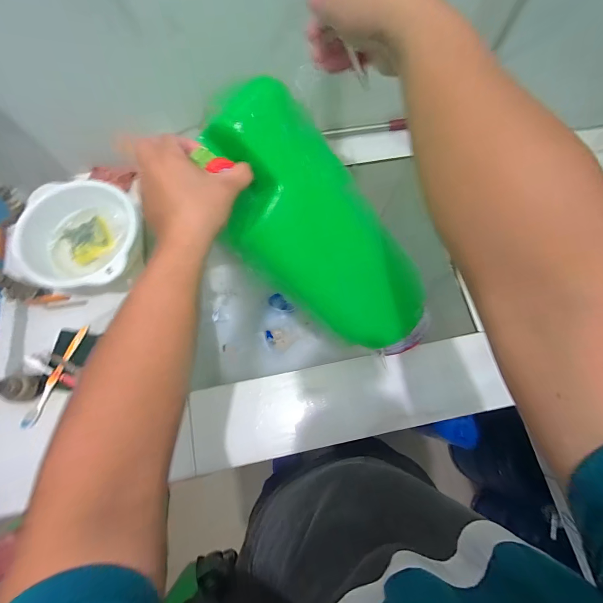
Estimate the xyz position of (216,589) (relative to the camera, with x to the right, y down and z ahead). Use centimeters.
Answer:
(-10.2, 34.6, 36.8)

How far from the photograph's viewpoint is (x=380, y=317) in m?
0.46

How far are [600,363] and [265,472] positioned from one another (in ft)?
4.38

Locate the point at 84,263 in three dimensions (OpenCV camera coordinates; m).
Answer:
(-0.397, -0.070, 0.560)

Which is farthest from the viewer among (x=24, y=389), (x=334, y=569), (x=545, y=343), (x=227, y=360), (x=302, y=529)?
(x=227, y=360)

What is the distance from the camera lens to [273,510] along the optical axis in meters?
0.39

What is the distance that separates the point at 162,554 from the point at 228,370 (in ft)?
2.27

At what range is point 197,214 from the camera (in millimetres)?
296

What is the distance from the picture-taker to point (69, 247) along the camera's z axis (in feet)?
1.83

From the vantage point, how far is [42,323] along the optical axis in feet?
1.84

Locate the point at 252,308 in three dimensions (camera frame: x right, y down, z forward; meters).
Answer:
(-0.153, 0.022, 0.962)

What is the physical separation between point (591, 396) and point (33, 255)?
739mm

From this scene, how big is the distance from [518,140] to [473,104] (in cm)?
4.1

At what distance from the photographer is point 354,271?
432 mm

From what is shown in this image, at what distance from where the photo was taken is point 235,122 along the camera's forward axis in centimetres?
33.5

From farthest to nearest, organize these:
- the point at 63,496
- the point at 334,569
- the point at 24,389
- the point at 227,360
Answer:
the point at 227,360 > the point at 24,389 > the point at 334,569 > the point at 63,496

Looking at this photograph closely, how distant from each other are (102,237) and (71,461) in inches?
18.86

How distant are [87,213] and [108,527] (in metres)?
0.56

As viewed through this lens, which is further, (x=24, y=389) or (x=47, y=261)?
(x=47, y=261)

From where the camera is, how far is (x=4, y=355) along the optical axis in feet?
1.80

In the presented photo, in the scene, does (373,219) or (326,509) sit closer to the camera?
(326,509)

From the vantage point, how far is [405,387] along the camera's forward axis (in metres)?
0.53

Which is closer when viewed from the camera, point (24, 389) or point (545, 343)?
point (545, 343)
